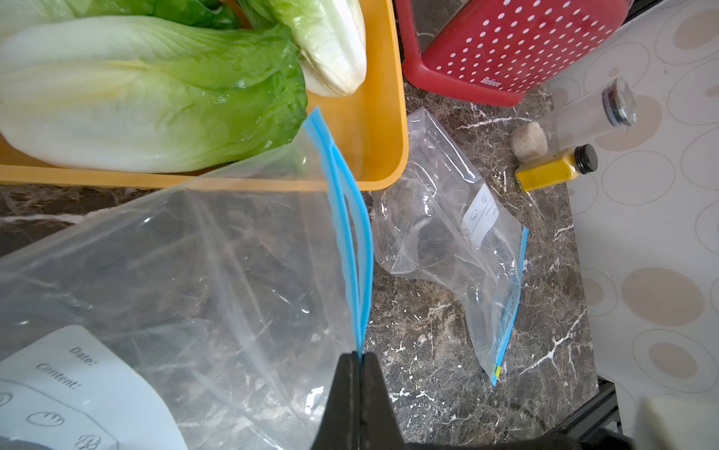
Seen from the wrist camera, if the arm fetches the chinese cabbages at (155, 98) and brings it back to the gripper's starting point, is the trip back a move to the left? no
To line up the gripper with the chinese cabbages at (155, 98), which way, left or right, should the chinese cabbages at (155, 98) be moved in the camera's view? right
